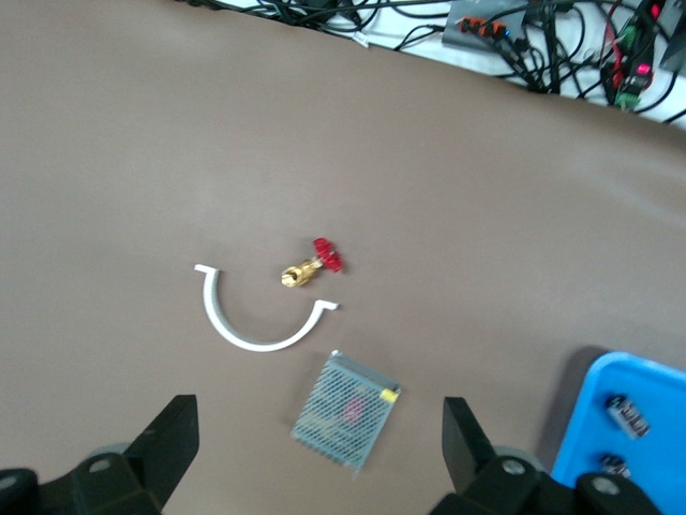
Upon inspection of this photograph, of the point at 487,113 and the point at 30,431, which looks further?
the point at 30,431

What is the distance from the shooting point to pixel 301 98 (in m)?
0.576

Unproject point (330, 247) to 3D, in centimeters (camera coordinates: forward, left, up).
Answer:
(55.1, 2.1, 2.0)

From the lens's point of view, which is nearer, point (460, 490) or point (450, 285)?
point (460, 490)

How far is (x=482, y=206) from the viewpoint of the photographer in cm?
55.4

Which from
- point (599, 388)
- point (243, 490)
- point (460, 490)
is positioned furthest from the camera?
point (243, 490)

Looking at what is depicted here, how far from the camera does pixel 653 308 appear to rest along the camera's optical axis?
0.535 m

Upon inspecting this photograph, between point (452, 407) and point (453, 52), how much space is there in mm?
556

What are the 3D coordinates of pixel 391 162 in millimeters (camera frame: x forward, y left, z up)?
(565, -62, 135)

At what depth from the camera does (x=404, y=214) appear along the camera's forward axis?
1.846 ft

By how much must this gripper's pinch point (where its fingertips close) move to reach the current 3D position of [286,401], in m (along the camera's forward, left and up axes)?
(0.410, 0.072, -0.131)

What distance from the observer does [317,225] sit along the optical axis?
57.3 cm

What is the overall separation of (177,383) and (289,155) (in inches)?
14.17

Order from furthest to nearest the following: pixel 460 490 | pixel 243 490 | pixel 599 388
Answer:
pixel 243 490 > pixel 599 388 > pixel 460 490

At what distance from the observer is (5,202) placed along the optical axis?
2.004 feet

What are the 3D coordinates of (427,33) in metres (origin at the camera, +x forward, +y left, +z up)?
(0.569, -0.111, 0.315)

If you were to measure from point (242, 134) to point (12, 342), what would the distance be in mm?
459

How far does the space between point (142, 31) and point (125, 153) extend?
0.179m

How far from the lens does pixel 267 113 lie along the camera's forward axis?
580 millimetres

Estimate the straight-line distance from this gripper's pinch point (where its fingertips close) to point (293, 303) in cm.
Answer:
41.6

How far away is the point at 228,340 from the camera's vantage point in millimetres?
582

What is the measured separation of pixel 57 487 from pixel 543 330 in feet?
1.824

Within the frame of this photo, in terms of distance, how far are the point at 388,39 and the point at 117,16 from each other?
0.396 m

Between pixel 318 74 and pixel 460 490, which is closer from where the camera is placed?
pixel 460 490

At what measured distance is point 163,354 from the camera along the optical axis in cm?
59.0

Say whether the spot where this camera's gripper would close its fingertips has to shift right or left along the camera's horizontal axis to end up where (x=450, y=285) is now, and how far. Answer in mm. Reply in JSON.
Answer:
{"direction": "right", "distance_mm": 150}

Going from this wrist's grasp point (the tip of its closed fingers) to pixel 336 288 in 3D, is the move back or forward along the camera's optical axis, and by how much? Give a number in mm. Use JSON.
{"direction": "forward", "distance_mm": 406}
